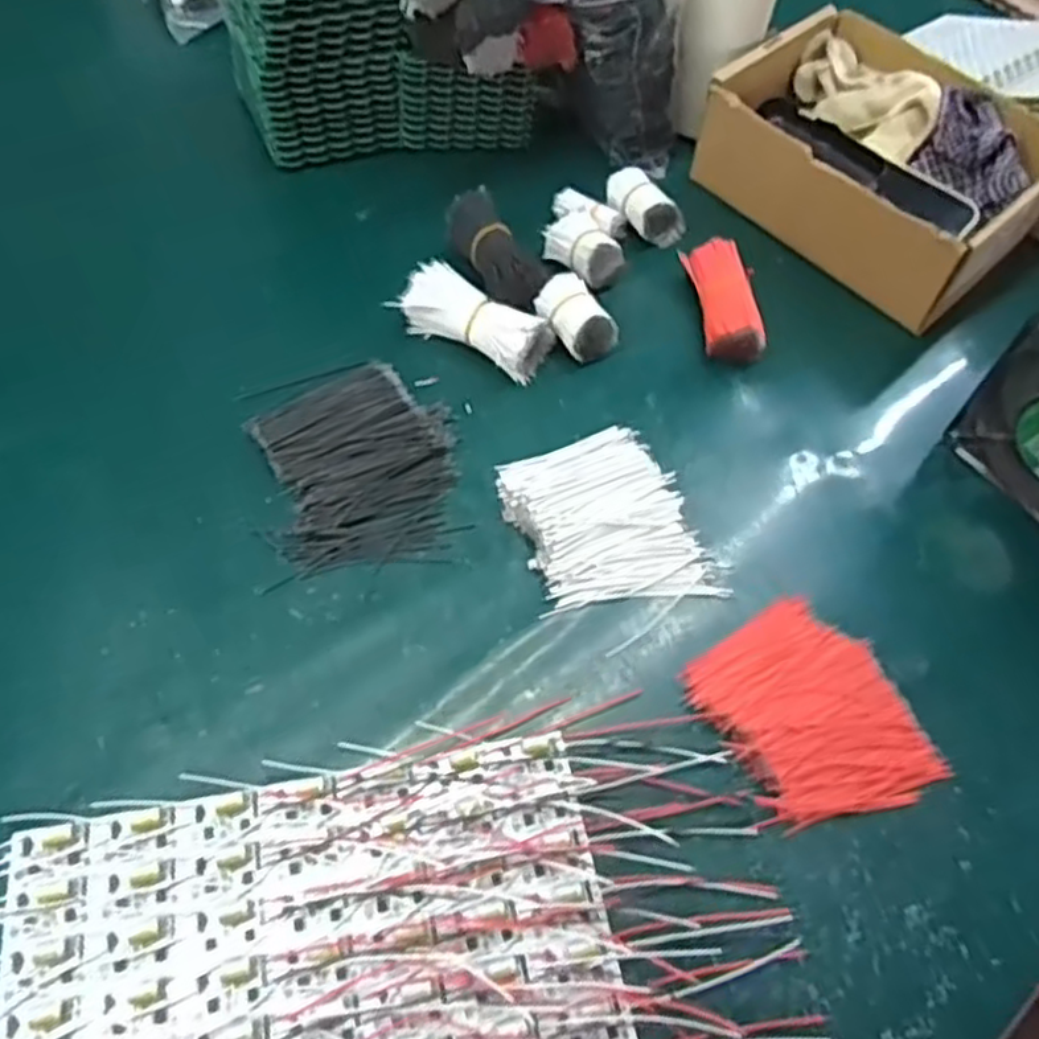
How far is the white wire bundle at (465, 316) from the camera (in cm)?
57.1
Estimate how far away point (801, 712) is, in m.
0.449
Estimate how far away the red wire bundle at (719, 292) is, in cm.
60.8
